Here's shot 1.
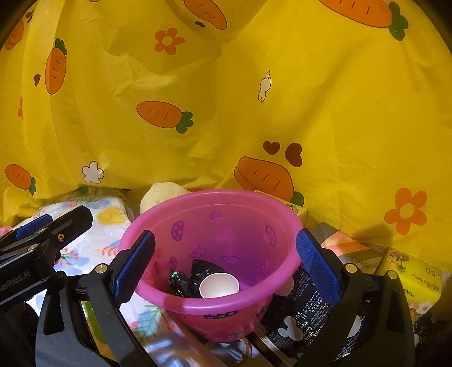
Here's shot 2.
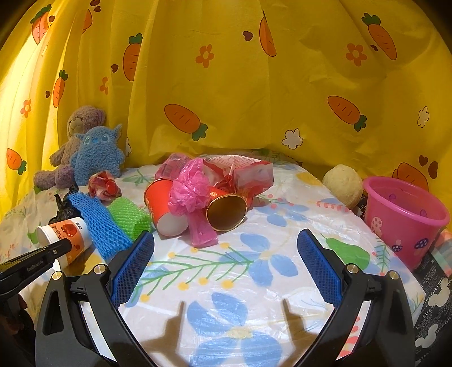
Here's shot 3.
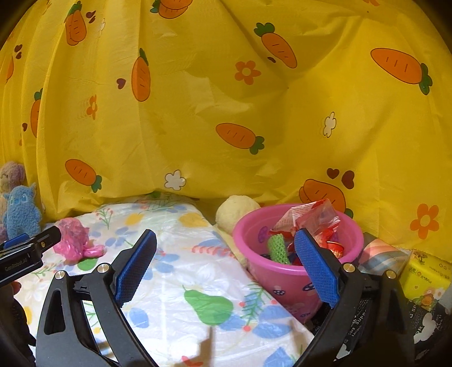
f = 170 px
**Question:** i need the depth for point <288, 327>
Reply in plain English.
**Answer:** The camera is 6.4 in from point <288, 327>.

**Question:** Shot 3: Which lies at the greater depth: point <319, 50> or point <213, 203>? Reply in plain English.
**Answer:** Probably point <213, 203>.

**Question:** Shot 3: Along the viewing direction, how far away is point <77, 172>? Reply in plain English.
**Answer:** It's roughly 17.3 in from the lens.

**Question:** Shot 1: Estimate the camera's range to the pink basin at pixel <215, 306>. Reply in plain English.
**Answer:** I'd estimate 4.3 in.

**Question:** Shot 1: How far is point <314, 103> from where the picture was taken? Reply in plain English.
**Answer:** Approximately 9.6 in.

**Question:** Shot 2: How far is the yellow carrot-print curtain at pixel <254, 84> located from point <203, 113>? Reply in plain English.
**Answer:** It comes to 7.7 in.

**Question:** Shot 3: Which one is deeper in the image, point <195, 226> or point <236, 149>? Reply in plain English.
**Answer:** Point <236, 149> is the more distant one.

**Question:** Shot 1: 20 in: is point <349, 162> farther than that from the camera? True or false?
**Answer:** false

